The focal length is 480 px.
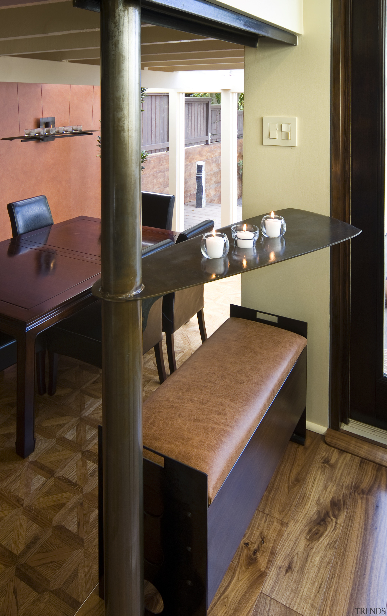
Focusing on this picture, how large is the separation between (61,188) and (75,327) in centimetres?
256

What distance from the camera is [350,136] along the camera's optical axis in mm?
1828

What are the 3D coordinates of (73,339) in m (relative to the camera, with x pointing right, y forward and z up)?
(-0.60, 2.42, -0.16)

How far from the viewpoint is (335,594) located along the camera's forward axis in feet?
4.77

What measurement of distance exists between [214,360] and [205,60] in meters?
2.58

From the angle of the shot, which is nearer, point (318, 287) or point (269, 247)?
point (269, 247)

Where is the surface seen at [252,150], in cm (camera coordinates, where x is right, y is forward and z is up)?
(25, 202, 66)

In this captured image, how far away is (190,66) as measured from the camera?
4.23 m

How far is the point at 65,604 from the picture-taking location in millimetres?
1467

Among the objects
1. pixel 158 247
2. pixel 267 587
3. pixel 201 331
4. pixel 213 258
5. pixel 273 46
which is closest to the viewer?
pixel 213 258

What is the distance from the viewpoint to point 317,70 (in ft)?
5.84

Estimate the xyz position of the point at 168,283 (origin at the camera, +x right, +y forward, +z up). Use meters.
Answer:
(-0.06, 1.07, 0.06)

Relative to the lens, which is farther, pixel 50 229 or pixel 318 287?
pixel 50 229

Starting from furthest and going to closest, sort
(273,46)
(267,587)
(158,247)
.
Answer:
(158,247)
(273,46)
(267,587)

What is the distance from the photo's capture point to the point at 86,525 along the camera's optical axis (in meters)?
1.76

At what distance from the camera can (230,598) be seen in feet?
4.77

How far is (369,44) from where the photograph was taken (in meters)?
1.72

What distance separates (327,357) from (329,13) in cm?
131

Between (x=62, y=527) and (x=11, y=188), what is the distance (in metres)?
3.18

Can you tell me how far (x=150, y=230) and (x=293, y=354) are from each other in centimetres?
186

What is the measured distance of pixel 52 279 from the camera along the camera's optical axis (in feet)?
7.95

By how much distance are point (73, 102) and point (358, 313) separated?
3678 millimetres
